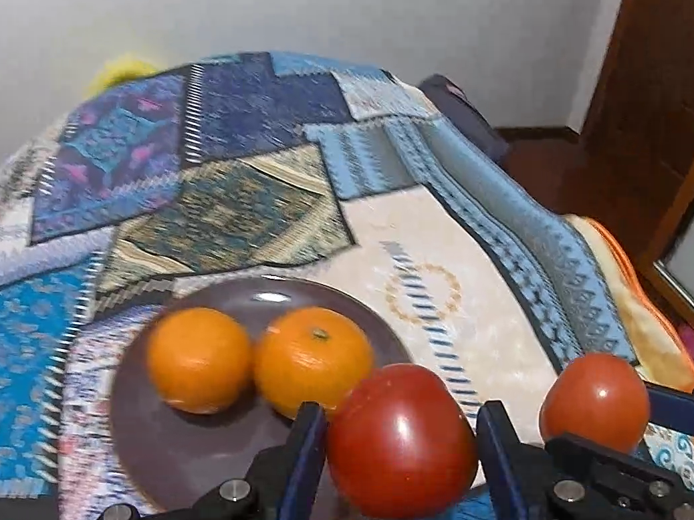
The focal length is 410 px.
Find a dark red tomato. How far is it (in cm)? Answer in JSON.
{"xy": [401, 442], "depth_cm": 10.4}
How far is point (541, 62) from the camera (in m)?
1.667
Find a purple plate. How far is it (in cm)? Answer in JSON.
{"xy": [184, 451], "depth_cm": 20.4}
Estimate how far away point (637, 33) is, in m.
1.424
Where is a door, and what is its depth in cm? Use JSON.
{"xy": [690, 44], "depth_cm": 120.0}
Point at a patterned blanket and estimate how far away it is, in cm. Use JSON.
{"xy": [470, 289], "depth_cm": 30.5}
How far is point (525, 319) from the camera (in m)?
0.289
